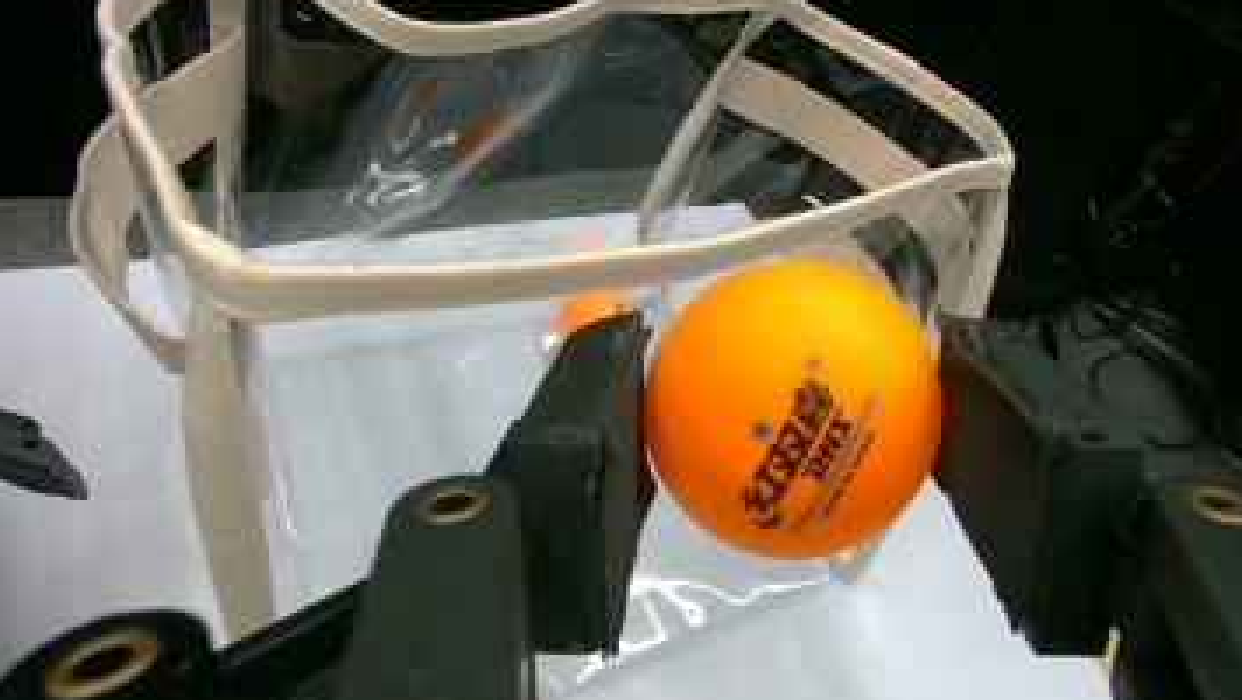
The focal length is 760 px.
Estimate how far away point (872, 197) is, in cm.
20.3
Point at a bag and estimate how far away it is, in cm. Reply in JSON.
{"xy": [390, 176], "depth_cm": 30.3}
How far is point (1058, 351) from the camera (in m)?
1.623
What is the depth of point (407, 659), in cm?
5.1
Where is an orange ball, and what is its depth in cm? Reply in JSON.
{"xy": [788, 390], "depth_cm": 8.6}
